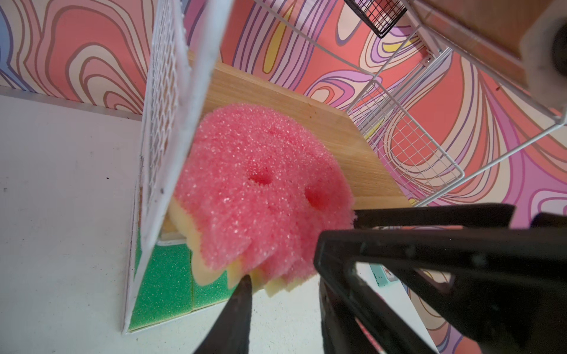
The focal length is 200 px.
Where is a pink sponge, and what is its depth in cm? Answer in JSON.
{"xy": [262, 191], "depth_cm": 8.5}
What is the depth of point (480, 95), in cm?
51.4
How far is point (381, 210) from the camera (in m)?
0.127
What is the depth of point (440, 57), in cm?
56.9
